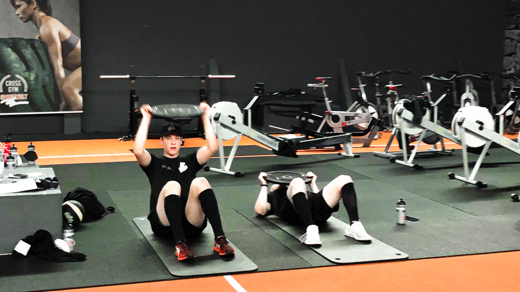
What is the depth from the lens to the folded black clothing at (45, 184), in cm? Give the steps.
Edges: (36, 184), (58, 182)
Physical size across the view ≈ 15.1 cm
Size in the image = √((58 − 36)² + (184 − 182)²) = 22 px
Focal length ≈ 600 px
Depth = focal length × physical size ÷ size in the image = 600 × 15.1 ÷ 22 = 411.8 cm
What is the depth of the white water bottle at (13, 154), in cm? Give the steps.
Edges: (11, 145), (18, 165)
Physical size across the view ≈ 17.5 cm
Size in the image = √((18 − 11)² + (165 − 145)²) = 21 px
Depth = focal length × physical size ÷ size in the image = 600 × 17.5 ÷ 21 = 500.0 cm
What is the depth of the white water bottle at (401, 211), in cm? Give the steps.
Edges: (400, 198), (400, 224)
Physical size across the view ≈ 20.8 cm
Size in the image = 224 − 198 = 26 px
Depth = focal length × physical size ÷ size in the image = 600 × 20.8 ÷ 26 = 480.0 cm
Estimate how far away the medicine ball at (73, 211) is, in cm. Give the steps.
Edges: (73, 200), (73, 226)
Physical size across the view ≈ 19.8 cm
Size in the image = 226 − 200 = 26 px
Depth = focal length × physical size ÷ size in the image = 600 × 19.8 ÷ 26 = 456.9 cm
